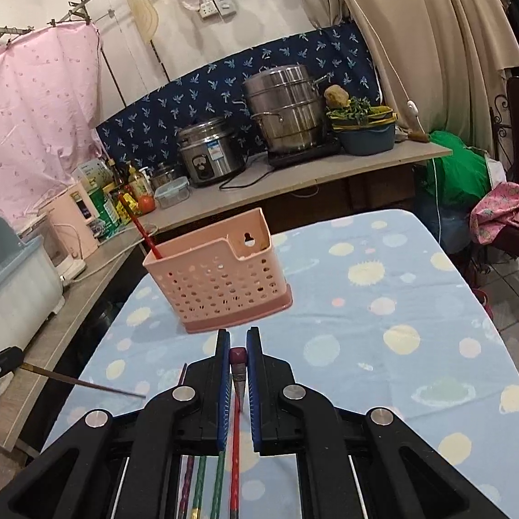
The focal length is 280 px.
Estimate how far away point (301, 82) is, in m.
0.81
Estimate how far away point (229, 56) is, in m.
1.04
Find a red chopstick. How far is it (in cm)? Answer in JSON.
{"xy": [147, 239], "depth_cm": 43.8}
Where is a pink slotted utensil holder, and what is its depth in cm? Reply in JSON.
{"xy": [220, 276], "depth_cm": 39.9}
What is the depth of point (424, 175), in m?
0.86
